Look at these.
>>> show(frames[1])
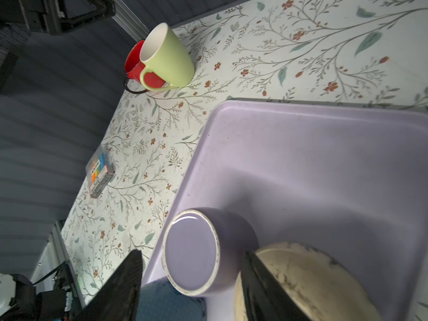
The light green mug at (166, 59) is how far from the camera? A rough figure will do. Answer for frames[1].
0.34 m

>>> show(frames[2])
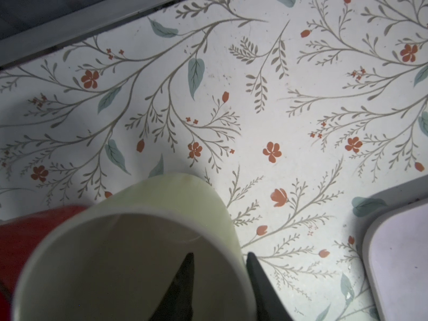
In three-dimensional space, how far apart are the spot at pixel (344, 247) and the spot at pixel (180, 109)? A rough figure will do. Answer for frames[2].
0.19 m

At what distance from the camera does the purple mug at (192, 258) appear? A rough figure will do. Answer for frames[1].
0.18 m

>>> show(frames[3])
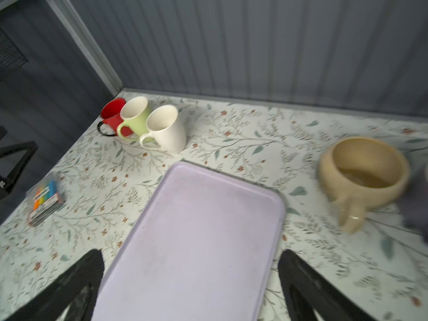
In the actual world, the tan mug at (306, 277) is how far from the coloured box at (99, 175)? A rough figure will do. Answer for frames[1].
0.52 m

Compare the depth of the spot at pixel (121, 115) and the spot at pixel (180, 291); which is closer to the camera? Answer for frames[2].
the spot at pixel (180, 291)

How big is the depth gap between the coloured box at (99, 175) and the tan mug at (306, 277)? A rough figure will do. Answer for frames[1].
0.35 m

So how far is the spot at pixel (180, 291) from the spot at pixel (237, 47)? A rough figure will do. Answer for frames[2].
0.17 m

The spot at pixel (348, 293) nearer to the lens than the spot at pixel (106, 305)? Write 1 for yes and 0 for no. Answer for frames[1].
0

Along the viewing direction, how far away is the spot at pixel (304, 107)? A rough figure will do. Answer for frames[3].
0.48 m

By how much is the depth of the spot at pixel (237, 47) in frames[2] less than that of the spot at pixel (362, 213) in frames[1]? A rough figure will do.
0.03 m

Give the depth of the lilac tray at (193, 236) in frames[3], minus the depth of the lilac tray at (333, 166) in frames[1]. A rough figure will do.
0.14 m

